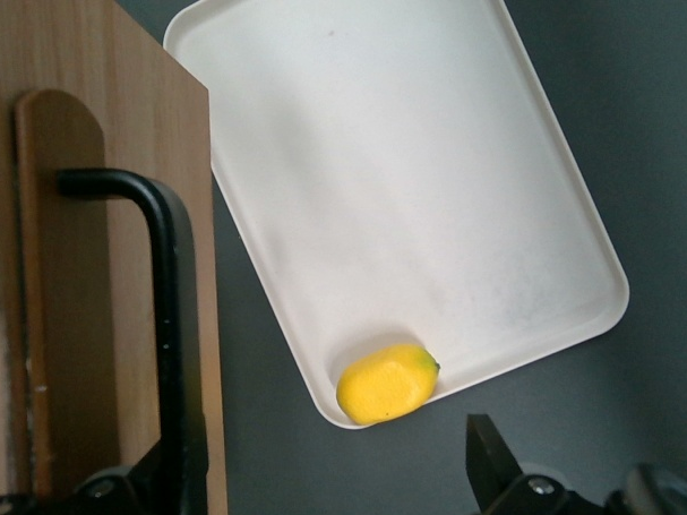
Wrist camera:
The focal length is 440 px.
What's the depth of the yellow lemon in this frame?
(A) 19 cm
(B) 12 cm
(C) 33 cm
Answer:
(C)
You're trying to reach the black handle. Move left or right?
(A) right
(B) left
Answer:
(B)
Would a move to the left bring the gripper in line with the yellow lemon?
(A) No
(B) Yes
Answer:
(A)
